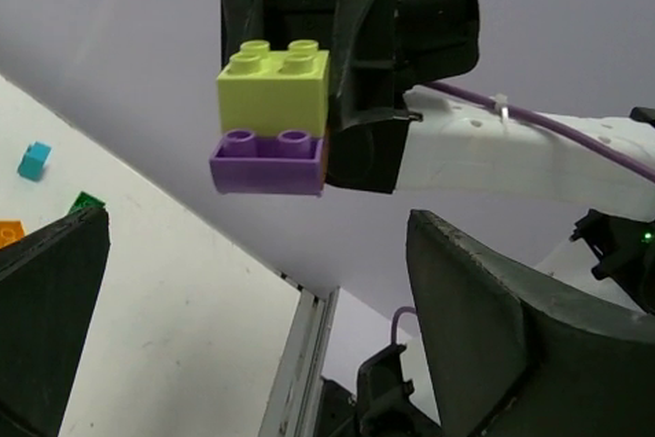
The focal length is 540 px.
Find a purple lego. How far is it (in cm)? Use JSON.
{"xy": [249, 162], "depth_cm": 15.4}
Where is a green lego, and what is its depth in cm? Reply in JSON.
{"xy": [271, 91], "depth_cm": 16.0}
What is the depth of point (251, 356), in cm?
60.9
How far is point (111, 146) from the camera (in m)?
0.805
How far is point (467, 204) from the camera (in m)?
0.727
